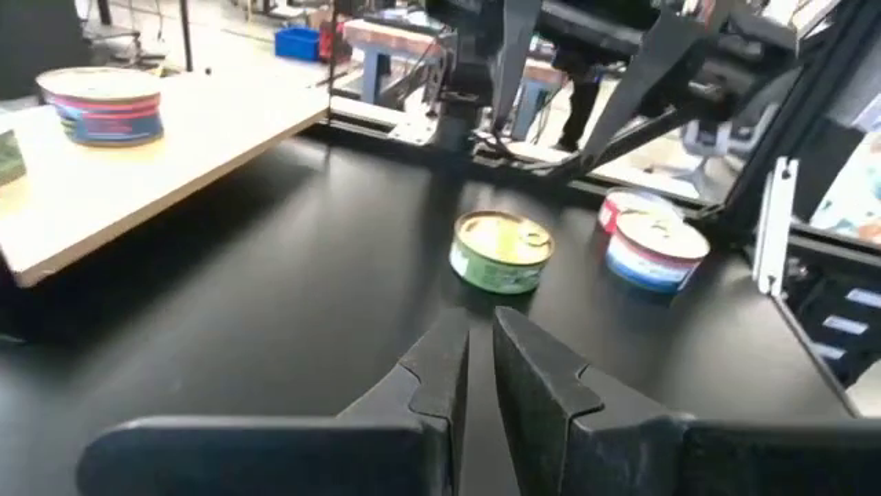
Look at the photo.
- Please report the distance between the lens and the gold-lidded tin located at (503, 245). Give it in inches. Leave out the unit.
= 14.9
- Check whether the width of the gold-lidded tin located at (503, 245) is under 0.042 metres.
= Nope.
